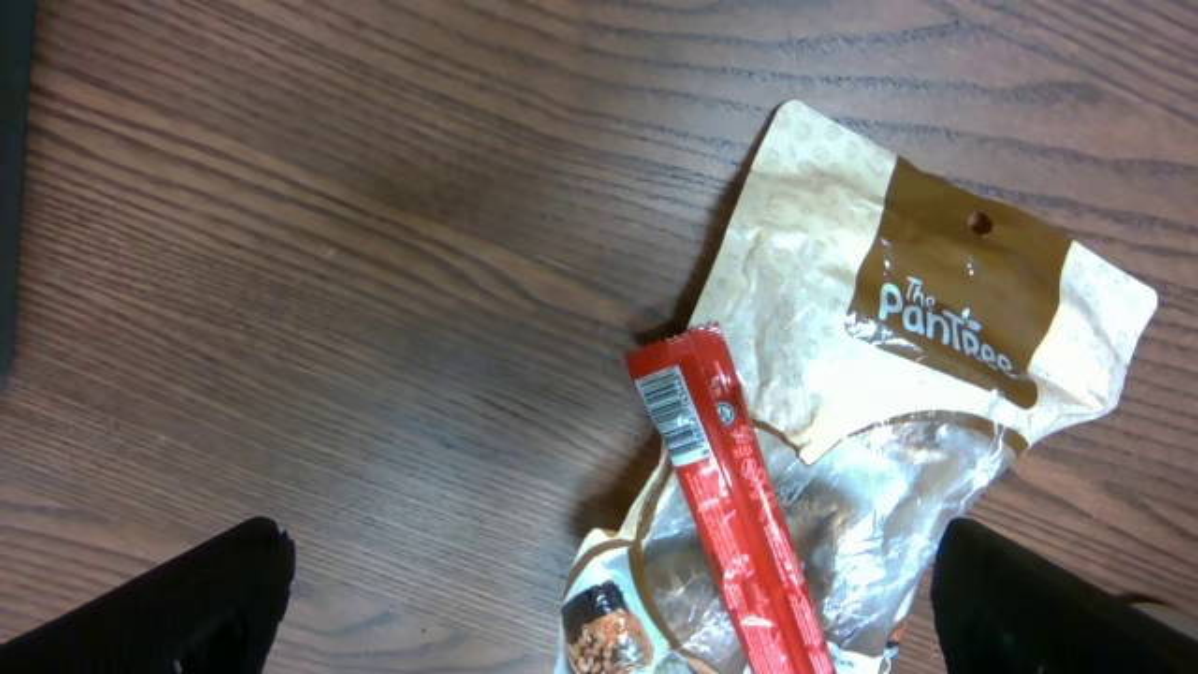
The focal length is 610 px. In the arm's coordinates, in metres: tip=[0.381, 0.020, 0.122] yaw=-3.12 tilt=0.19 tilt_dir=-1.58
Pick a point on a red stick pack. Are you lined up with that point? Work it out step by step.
Red stick pack: pixel (684, 373)
Where the gripper would land: (597, 340)
Error right in the picture ≈ 0.028 m
Error up in the picture ≈ -0.007 m
Picture right, in the arm's axes = (cos(yaw), sin(yaw)) = (cos(-3.12), sin(-3.12)) = (-1.000, -0.022)
Picture up, in the arm's axes = (-sin(yaw), cos(yaw)) = (0.022, -1.000)
Move = error right * picture right + error up * picture up = 0.028 * (-1.000, -0.022) + (-0.007) * (0.022, -1.000) = (-0.028, 0.006) m
Target = tip + move = (0.381, 0.020) + (-0.028, 0.006) = (0.353, 0.026) m
Length of the move = sqrt((-0.028)^2 + 0.006^2) = 0.029 m
Lined up (within 0.02 m)? 0.029 >= 0.02, so no
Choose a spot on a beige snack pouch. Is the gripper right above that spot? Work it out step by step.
Beige snack pouch: pixel (933, 326)
Where the gripper would land: (597, 340)
Error right in the picture ≈ 0.106 m
Error up in the picture ≈ 0.012 m
Picture right, in the arm's axes = (cos(yaw), sin(yaw)) = (cos(-3.12), sin(-3.12)) = (-1.000, -0.022)
Picture up, in the arm's axes = (-sin(yaw), cos(yaw)) = (0.022, -1.000)
Move = error right * picture right + error up * picture up = 0.106 * (-1.000, -0.022) + 0.012 * (0.022, -1.000) = (-0.106, -0.014) m
Target = tip + move = (0.381, 0.020) + (-0.106, -0.014) = (0.275, 0.006) m
Length of the move = sqrt((-0.106)^2 + (-0.014)^2) = 0.107 m
Lined up (within 0.02 m)? 0.107 >= 0.02, so no
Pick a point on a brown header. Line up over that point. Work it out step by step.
Brown header: pixel (959, 278)
Where the gripper would land: (597, 340)
Error right in the picture ≈ 0.116 m
Error up in the picture ≈ 0.027 m
Picture right, in the arm's axes = (cos(yaw), sin(yaw)) = (cos(-3.12), sin(-3.12)) = (-1.000, -0.022)
Picture up, in the arm's axes = (-sin(yaw), cos(yaw)) = (0.022, -1.000)
Move = error right * picture right + error up * picture up = 0.116 * (-1.000, -0.022) + 0.027 * (0.022, -1.000) = (-0.115, -0.030) m
Target = tip + move = (0.381, 0.020) + (-0.115, -0.030) = (0.266, -0.010) m
Length of the move = sqrt((-0.115)^2 + (-0.030)^2) = 0.119 m
Already lined up (within 0.02 m)? 0.119 >= 0.02, so no
